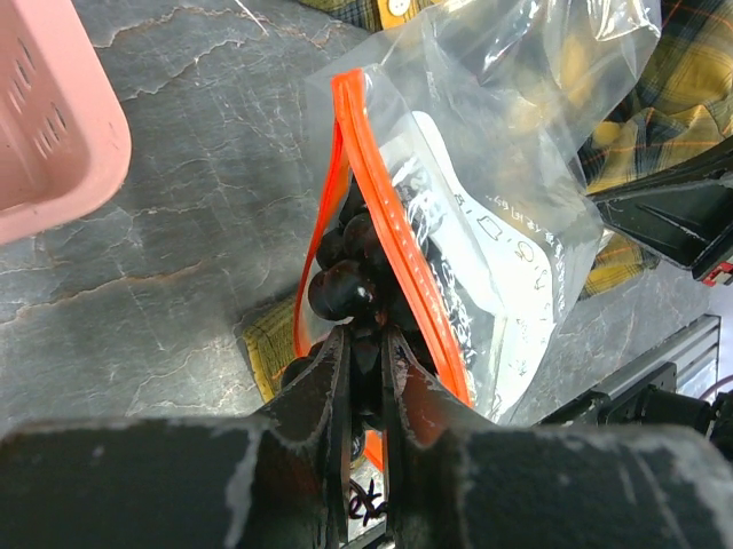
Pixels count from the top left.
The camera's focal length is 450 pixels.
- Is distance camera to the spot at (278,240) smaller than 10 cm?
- Nope
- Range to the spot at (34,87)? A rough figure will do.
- 11 cm
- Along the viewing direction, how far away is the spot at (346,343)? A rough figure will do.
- 12 cm
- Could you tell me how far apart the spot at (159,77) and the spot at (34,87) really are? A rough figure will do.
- 8 cm
